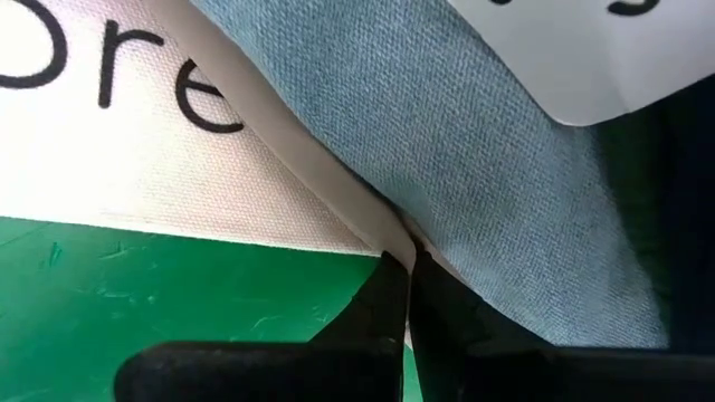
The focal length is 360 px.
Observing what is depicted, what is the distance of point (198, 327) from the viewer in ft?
0.320

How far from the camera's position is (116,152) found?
83 millimetres

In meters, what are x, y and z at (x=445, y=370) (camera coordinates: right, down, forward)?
(0.015, 0.030, 0.065)

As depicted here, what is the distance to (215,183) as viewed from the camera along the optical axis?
0.298 ft

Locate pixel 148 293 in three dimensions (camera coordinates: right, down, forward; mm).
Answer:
(-55, 23, 92)

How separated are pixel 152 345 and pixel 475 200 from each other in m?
0.092

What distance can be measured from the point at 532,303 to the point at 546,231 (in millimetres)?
23

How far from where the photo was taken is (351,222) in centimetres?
10.0

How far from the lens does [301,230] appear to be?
10.0 cm

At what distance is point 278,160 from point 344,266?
0.038 metres

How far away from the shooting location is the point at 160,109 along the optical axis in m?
0.085

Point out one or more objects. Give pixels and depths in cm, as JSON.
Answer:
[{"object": "tote bag", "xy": [334, 212], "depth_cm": 10.0}]

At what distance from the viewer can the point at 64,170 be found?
80 mm

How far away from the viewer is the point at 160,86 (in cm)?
8.4
